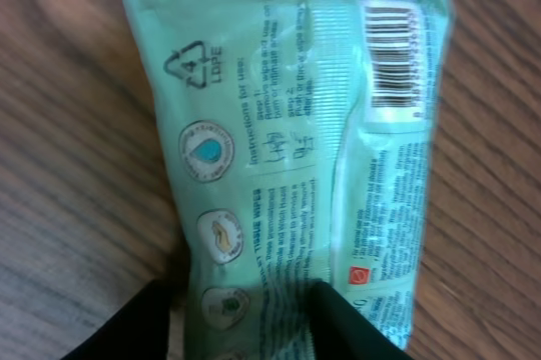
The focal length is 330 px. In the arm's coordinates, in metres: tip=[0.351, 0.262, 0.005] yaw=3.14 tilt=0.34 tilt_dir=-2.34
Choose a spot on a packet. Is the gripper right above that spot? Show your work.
Packet: pixel (294, 80)
Spot straight below the gripper: (247, 297)
Gap right in the picture ≈ 0.008 m
Gap up in the picture ≈ 0.060 m
Picture right, in the arm's axes = (cos(yaw), sin(yaw)) = (cos(3.14), sin(3.14)) = (-1.000, 0.002)
Picture up, in the arm's axes = (-sin(yaw), cos(yaw)) = (-0.002, -1.000)
Move = gap right * picture right + gap up * picture up = 0.008 * (-1.000, 0.002) + 0.060 * (-0.002, -1.000) = (-0.008, -0.060) m
New position = tip + move = (0.351, 0.262) + (-0.008, -0.060) = (0.343, 0.202) m
Distance to move = sqrt((-0.008)^2 + (-0.060)^2) = 0.061 m
Lined up (within 0.02 m)? 0.061 >= 0.02, so no
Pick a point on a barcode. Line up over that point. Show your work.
Barcode: pixel (392, 24)
Spot straight below the gripper: (247, 297)
Gap right in the picture ≈ 0.035 m
Gap up in the picture ≈ 0.075 m
Picture right, in the arm's axes = (cos(yaw), sin(yaw)) = (cos(3.14), sin(3.14)) = (-1.000, 0.002)
Picture up, in the arm's axes = (-sin(yaw), cos(yaw)) = (-0.002, -1.000)
Move = gap right * picture right + gap up * picture up = 0.035 * (-1.000, 0.002) + 0.075 * (-0.002, -1.000) = (-0.035, -0.075) m
New position = tip + move = (0.351, 0.262) + (-0.035, -0.075) = (0.316, 0.187) m
Distance to move = sqrt((-0.035)^2 + (-0.075)^2) = 0.083 m
Lined up before moving (within 0.02 m)? 0.083 >= 0.02, so no
